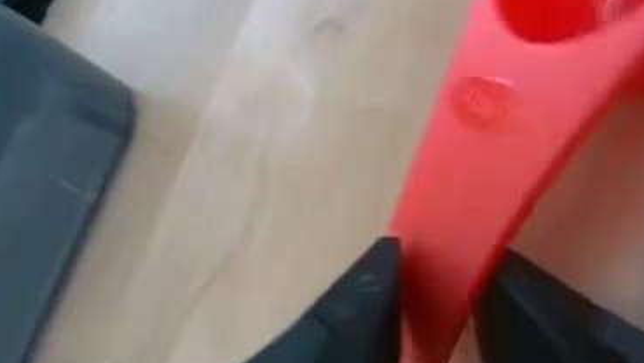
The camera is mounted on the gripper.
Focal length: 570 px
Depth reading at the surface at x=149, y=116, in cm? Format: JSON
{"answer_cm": 18.5}

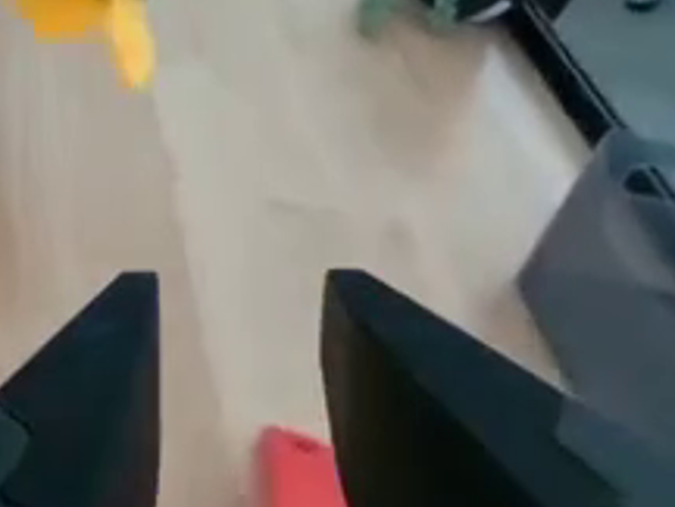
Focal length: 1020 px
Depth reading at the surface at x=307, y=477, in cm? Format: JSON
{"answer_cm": 33.0}

